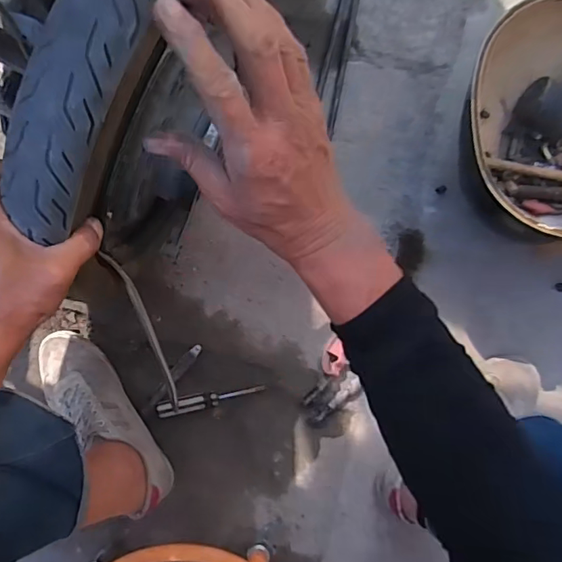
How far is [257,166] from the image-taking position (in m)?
0.287

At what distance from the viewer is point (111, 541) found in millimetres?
728

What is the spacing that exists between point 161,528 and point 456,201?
63.8 cm

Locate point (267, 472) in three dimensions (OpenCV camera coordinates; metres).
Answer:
(-0.020, 0.278, 0.735)

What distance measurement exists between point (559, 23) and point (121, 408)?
773mm

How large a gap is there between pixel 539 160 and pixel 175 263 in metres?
0.548

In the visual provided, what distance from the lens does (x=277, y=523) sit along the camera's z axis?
735 mm

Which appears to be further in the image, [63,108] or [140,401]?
[140,401]

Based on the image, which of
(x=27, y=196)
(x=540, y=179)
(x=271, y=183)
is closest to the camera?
(x=271, y=183)

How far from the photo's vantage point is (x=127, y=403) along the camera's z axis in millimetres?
700

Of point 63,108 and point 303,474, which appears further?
point 303,474

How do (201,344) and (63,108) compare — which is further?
(201,344)

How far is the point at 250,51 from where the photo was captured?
0.265 m

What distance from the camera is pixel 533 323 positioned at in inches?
29.82

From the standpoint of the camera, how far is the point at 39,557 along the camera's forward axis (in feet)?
2.386

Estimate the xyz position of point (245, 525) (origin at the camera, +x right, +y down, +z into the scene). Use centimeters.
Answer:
(-5.2, 35.3, 72.7)

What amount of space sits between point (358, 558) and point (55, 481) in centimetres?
46.0

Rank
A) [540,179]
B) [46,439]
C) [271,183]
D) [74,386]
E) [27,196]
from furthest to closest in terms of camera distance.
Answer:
[540,179] → [74,386] → [46,439] → [27,196] → [271,183]

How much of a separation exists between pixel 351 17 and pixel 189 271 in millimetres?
450

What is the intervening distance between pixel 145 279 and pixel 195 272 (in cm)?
7.4

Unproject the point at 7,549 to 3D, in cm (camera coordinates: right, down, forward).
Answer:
(-25.4, 25.0, 45.6)

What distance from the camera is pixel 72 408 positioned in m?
0.679

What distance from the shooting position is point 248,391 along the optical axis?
0.732 m
